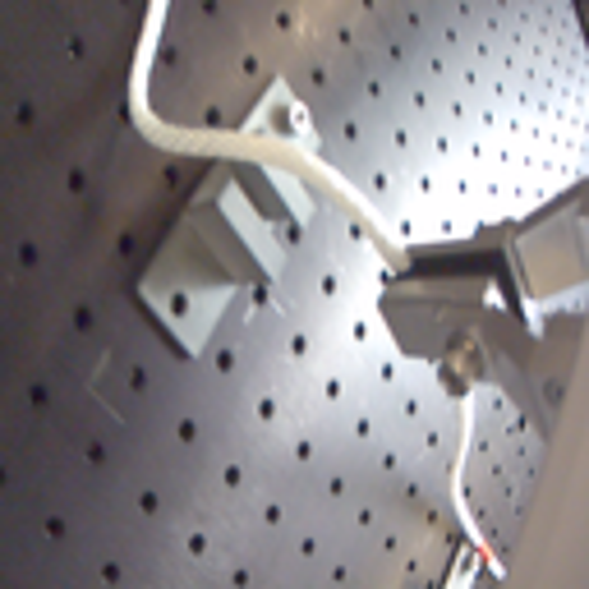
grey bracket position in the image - column 218, row 241
